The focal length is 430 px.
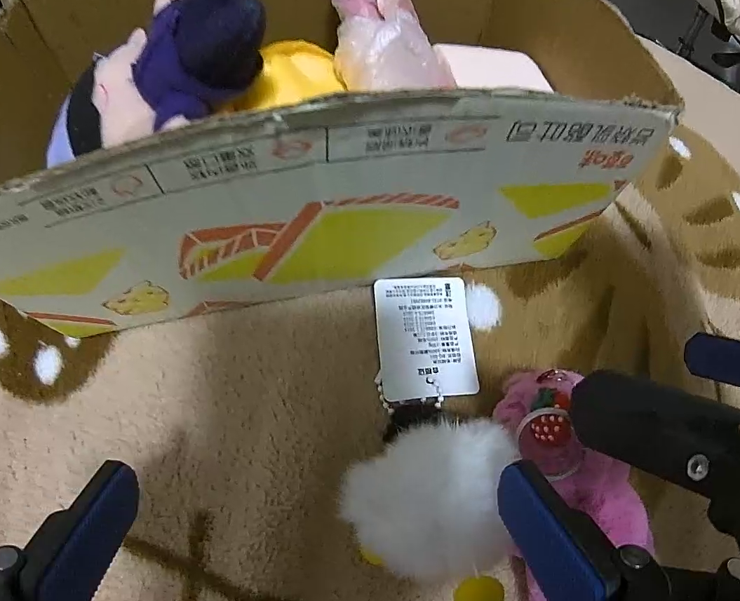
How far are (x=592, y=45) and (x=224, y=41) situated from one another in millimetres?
141

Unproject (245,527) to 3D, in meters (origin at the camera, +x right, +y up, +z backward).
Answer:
(-0.045, -0.084, -0.141)

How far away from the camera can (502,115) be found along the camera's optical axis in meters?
0.095

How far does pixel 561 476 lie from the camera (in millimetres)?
120

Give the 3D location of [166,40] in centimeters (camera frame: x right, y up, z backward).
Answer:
(-5.1, 7.1, -9.0)

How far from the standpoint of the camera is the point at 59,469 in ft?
0.458

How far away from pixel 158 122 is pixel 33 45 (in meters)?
0.130

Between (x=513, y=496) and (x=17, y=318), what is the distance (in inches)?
8.76

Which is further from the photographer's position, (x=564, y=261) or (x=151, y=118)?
(x=564, y=261)

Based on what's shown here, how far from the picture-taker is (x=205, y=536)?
0.452ft

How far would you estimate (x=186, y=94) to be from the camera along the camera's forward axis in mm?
97

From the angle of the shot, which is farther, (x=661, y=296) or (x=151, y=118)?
(x=661, y=296)

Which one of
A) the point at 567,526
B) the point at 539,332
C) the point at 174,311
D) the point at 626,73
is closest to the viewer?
the point at 567,526

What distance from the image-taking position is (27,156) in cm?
13.7

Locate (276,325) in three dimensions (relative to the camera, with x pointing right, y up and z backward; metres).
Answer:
(-0.038, -0.010, -0.175)

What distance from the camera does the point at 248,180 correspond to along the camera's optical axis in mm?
99

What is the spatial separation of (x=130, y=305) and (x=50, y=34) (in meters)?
0.152

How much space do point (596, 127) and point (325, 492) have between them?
0.152 meters

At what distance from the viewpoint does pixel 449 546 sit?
0.368ft

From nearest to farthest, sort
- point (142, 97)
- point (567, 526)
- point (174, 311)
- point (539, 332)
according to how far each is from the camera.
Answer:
1. point (567, 526)
2. point (142, 97)
3. point (174, 311)
4. point (539, 332)

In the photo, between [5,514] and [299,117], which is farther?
[5,514]

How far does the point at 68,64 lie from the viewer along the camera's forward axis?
16.2cm
